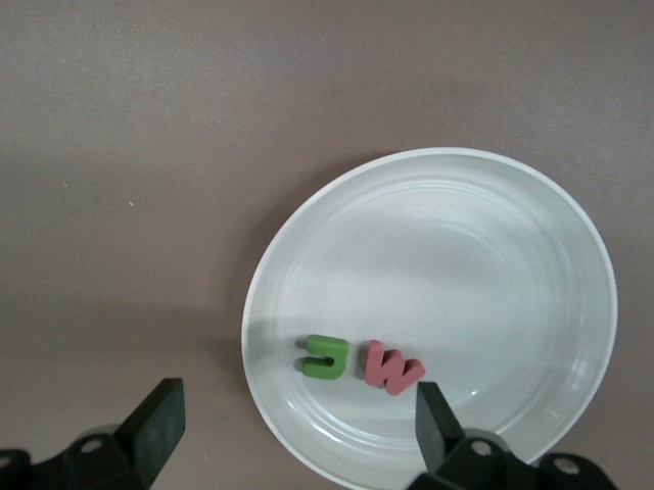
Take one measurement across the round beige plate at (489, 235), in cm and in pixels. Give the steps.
Physical span ≈ 19.6 cm
Edges: (243, 354), (613, 276)
Apparent span = √((613 − 243)² + (354 − 276)²) = 378 px
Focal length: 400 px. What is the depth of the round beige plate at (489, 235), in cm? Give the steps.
Depth = focal length × physical span ÷ apparent span = 400 × 19.6 ÷ 378 = 20.7 cm
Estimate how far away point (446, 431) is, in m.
0.115
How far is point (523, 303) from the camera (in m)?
0.225
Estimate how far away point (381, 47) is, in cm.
19.7
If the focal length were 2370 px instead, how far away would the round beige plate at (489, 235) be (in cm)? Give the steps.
Depth = focal length × physical span ÷ apparent span = 2370 × 19.6 ÷ 378 = 122.9 cm
